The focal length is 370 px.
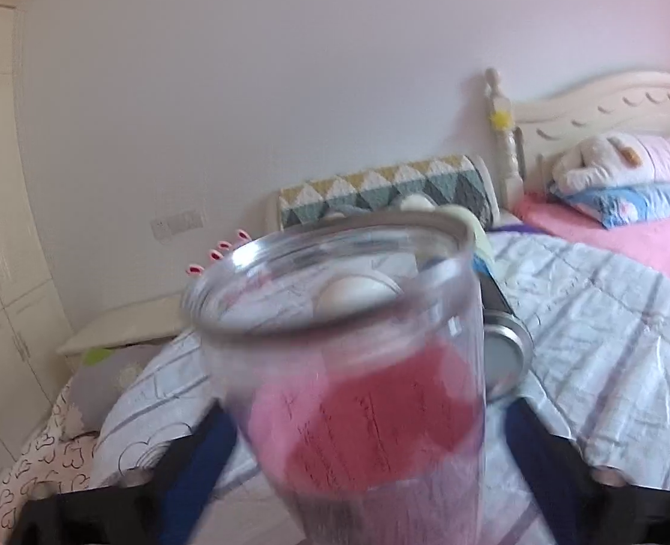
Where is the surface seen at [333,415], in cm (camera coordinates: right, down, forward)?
(-0.1, 2.8, 7.0)

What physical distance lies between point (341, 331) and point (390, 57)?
1.340 metres

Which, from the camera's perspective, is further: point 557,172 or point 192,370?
point 557,172

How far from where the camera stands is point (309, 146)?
4.218 feet

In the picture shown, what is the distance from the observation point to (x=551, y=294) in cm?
29.0

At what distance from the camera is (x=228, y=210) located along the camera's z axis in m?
1.398

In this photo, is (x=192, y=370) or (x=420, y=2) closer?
(x=192, y=370)

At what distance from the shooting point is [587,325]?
8.99 inches

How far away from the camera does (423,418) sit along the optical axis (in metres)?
0.071

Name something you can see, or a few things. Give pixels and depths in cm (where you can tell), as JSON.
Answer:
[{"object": "striped quilt", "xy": [617, 373], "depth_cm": 16.9}, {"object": "clear plastic cup", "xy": [353, 403]}]

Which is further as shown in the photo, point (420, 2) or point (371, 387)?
point (420, 2)

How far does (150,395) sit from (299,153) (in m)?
1.148

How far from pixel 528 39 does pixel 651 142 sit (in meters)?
0.592

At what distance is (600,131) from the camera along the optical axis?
1065mm

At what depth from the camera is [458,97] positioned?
3.804 feet

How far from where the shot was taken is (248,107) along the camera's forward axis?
125.9 cm

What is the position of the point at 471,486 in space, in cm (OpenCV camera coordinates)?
(3.7, 5.9, 8.4)

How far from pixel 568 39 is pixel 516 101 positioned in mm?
381
